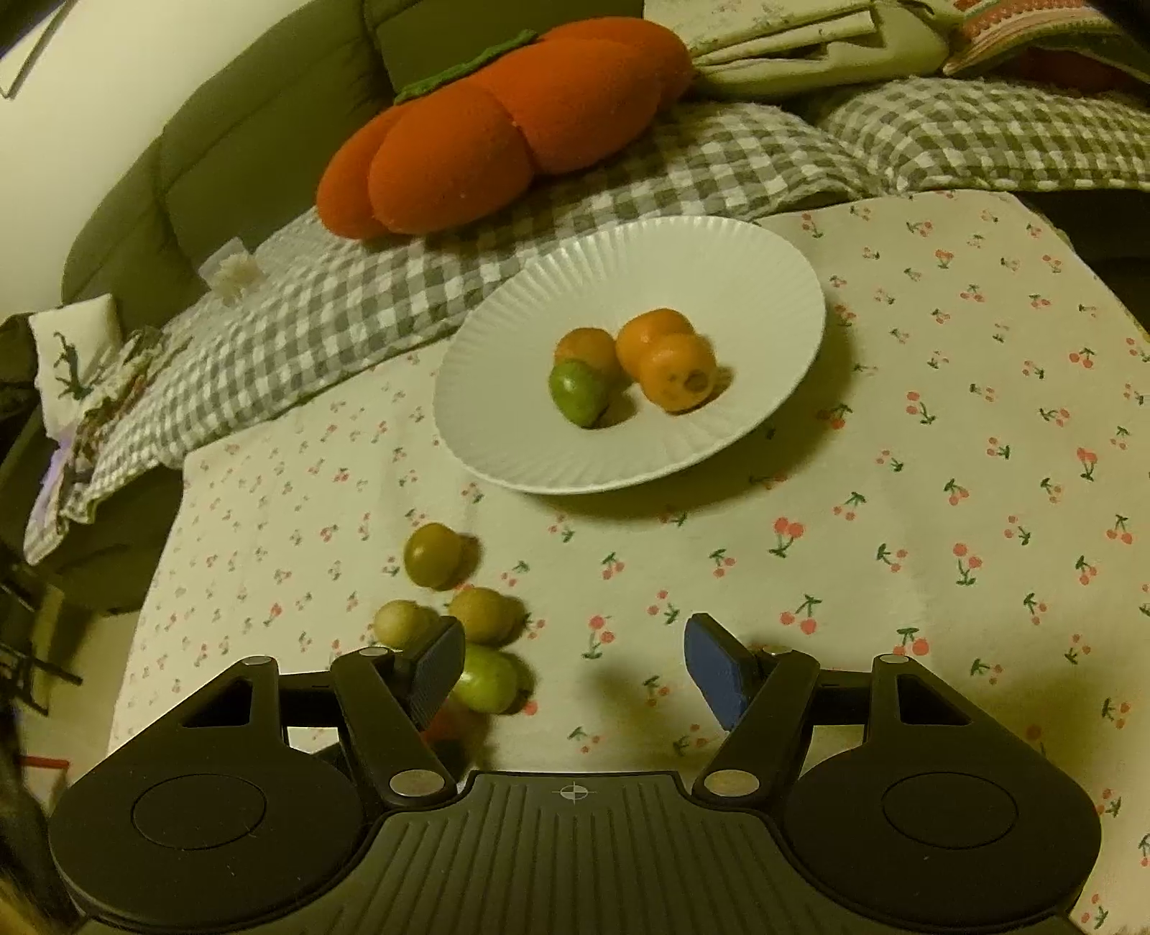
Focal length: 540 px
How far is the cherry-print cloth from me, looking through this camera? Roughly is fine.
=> 184 millimeters.
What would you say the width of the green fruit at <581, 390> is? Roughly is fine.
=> 32 millimeters.
